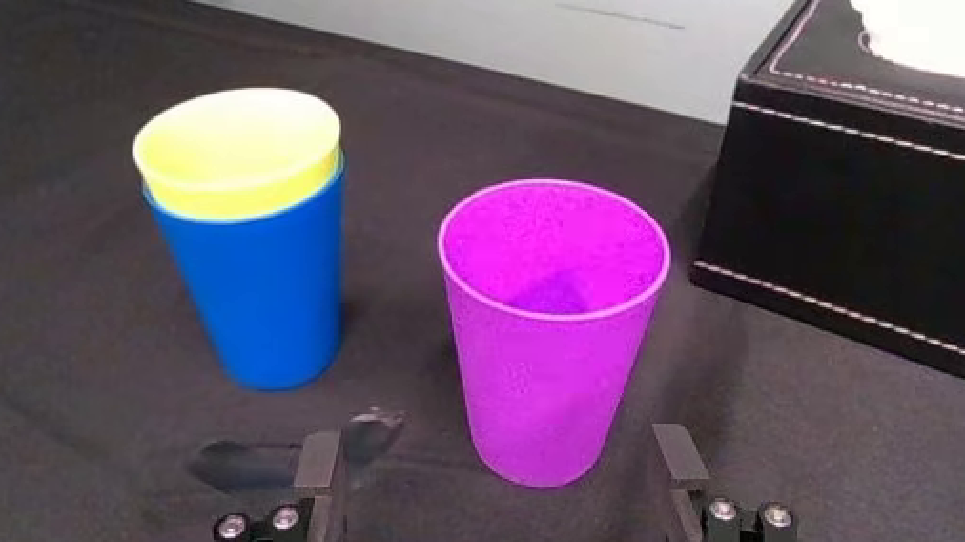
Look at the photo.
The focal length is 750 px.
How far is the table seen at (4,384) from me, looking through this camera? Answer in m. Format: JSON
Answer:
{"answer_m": 0.274}
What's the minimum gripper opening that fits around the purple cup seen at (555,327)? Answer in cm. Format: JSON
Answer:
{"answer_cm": 5.5}
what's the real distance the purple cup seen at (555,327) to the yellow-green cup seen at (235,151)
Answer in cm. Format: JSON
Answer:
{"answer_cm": 13.4}
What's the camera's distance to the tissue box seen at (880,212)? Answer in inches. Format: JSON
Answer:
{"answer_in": 10.2}
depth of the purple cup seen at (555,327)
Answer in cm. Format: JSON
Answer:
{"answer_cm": 18.4}
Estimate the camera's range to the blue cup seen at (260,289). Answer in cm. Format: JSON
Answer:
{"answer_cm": 23.5}
